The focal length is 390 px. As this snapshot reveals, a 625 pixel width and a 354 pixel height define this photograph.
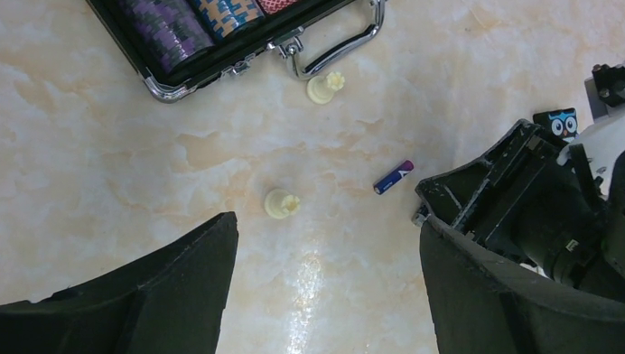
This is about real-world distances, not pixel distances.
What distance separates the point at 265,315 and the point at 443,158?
0.728 feet

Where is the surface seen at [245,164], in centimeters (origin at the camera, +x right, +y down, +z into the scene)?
(-5.3, -1.0, 31.2)

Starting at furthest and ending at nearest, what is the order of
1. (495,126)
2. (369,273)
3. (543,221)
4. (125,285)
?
(495,126), (369,273), (543,221), (125,285)

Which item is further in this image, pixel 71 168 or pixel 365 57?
pixel 365 57

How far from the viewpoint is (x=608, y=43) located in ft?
1.576

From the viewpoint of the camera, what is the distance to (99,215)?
274 mm

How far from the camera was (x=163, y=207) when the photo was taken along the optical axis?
11.38 inches

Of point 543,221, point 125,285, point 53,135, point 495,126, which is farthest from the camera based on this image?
point 495,126

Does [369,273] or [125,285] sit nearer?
[125,285]

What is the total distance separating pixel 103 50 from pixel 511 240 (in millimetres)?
317

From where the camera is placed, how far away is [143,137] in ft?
0.937

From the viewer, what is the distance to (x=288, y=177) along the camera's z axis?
32.4 centimetres

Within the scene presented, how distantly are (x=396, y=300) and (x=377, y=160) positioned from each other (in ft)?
0.426

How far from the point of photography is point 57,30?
0.883 ft

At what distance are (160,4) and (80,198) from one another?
0.140 m

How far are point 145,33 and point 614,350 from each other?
27.6cm

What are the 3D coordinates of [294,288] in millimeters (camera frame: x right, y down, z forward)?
(-14, 92, 322)

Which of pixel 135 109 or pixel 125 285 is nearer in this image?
pixel 125 285

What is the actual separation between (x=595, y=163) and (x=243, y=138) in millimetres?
248

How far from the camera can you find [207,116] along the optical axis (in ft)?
0.991

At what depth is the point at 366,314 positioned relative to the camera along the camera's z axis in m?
0.344

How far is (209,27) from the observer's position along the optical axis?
0.273m

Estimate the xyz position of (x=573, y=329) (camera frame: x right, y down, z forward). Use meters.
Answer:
(0.038, 0.022, 0.055)
